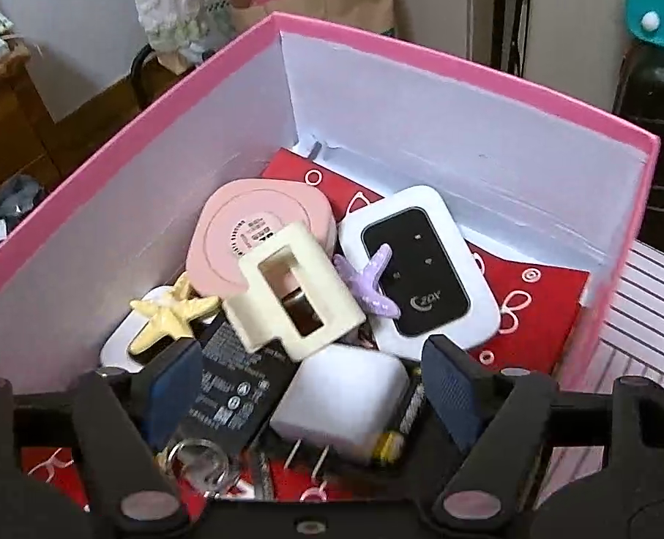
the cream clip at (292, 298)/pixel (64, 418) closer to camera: pixel (64, 418)
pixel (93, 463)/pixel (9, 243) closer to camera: pixel (93, 463)
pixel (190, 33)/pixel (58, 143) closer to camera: pixel (190, 33)
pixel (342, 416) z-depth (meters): 0.20
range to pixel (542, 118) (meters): 0.22
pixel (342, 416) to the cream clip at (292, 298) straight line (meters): 0.06
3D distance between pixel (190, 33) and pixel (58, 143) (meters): 0.39
